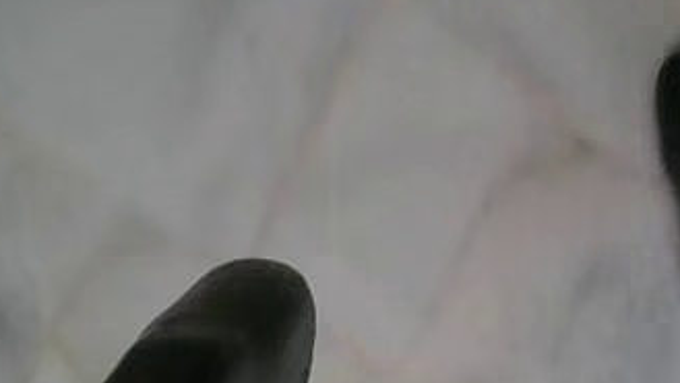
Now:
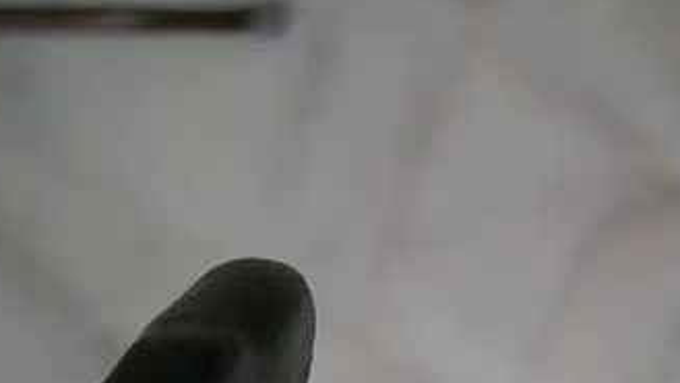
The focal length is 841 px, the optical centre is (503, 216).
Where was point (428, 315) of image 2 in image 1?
[324, 262]
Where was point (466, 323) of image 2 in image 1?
[363, 272]
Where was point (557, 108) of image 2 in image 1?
[470, 54]
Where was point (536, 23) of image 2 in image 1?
out of view
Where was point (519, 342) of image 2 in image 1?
[417, 294]
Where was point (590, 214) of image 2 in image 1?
[497, 165]
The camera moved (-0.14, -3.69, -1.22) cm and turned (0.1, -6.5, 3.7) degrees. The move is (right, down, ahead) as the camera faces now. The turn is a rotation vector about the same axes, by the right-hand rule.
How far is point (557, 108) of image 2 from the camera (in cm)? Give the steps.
Match in image 1: (470, 54)
Lens distortion: small
Without the rotation = (470, 54) rotated by (-0.1, 6.5, -3.7) degrees = (555, 55)
Shift in y = 55 - 108 = -53 px
Pixels from centre = 55 - 216 = -161 px
Depth = (focal length × move down - pixels from centre × move ahead) / shift = (841 × (-3.69) - (-161) × (-1.22)) / (-53) = (-3103.29 - 196.42) / (-53) = -3299.71 / (-53) = 62.3 cm
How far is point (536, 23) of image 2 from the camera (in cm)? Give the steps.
Match in image 1: out of view, so can't triangulate
Estimated depth ≈ 60.0 cm
